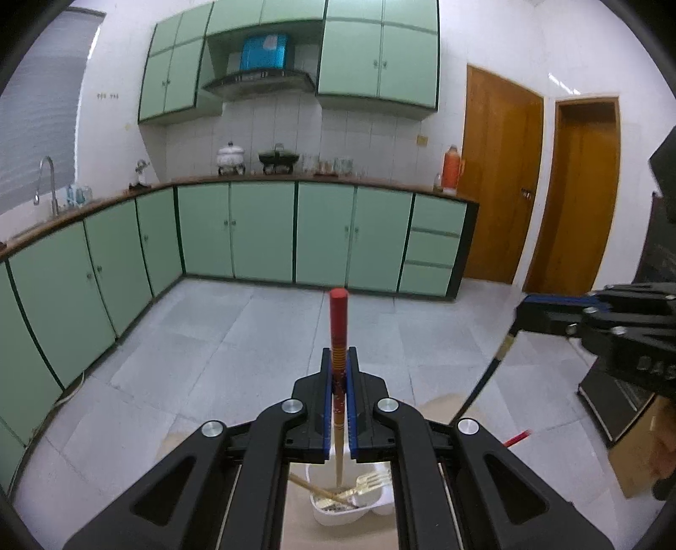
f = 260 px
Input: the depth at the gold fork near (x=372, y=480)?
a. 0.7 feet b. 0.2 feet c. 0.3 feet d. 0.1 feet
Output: a. 0.7 feet
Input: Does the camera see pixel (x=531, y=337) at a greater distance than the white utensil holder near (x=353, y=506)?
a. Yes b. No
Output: a. Yes
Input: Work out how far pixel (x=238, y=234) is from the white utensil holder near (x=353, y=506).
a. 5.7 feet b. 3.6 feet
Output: a. 5.7 feet
